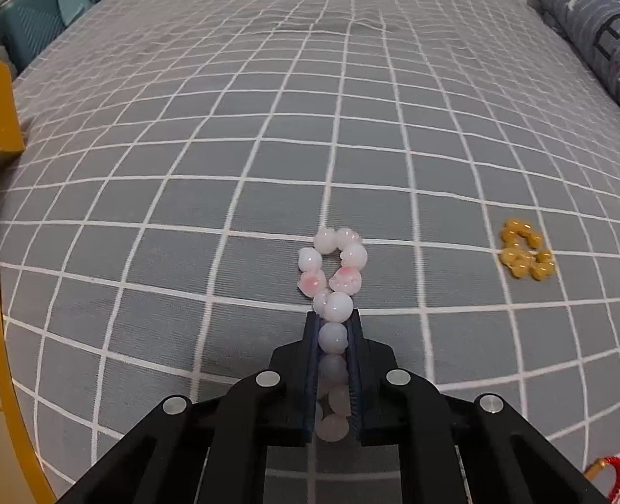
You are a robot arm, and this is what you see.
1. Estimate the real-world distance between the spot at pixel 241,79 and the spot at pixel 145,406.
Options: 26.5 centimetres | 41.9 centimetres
26.5 centimetres
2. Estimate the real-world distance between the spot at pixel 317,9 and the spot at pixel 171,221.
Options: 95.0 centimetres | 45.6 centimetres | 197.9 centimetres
45.6 centimetres
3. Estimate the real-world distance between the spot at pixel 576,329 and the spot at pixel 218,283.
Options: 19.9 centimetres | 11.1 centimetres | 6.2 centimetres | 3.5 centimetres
19.9 centimetres
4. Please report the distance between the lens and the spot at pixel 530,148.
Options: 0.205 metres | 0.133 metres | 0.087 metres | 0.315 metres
0.205 metres
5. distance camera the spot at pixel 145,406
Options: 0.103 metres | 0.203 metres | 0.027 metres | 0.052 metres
0.103 metres
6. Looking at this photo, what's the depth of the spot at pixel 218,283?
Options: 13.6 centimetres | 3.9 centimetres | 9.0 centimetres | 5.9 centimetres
13.6 centimetres
